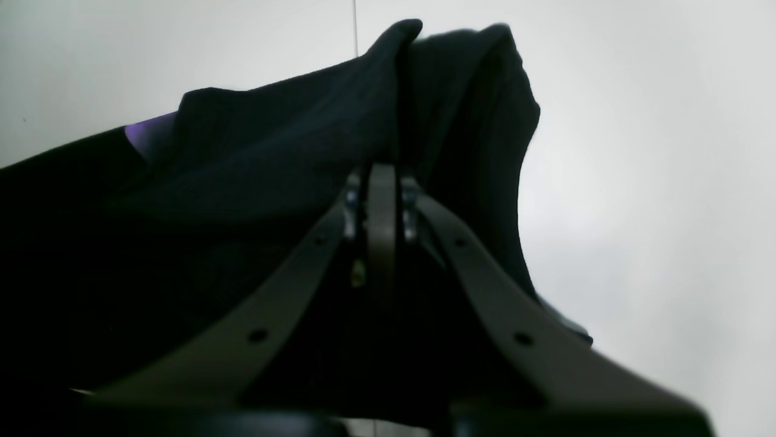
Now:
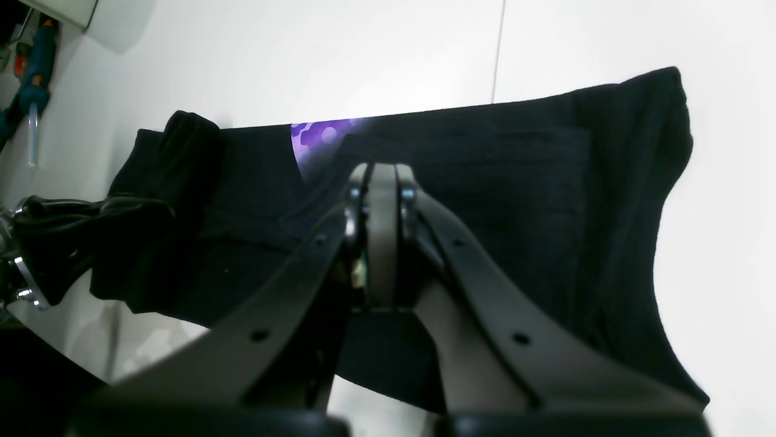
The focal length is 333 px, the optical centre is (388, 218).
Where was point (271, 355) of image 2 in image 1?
on the gripper
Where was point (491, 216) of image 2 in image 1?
[369, 97]
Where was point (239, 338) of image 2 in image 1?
on the gripper
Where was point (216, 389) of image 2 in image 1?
on the gripper
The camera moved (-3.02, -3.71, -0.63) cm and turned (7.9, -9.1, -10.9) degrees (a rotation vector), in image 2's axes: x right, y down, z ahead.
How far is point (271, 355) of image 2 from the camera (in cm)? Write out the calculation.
Match in image 1: it moves with the camera, so can't triangulate
Depth ≈ 5.4 cm
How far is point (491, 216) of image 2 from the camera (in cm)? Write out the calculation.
Match in image 1: (369, 97)
Lens distortion: small
Corrected for the turn = (369, 97) rotated by (-7.9, 9.1, 10.9) degrees = (440, 149)
Disparity in y = 149 - 216 = -67 px
Pixels from centre = 149 - 218 = -69 px
Depth = (focal length × move down - pixels from centre × move ahead) / disparity = (333 × (-3.71) - (-69) × (-0.63)) / (-67) = (-1235.43 - 43.47) / (-67) = -1278.9 / (-67) = 19.1 cm
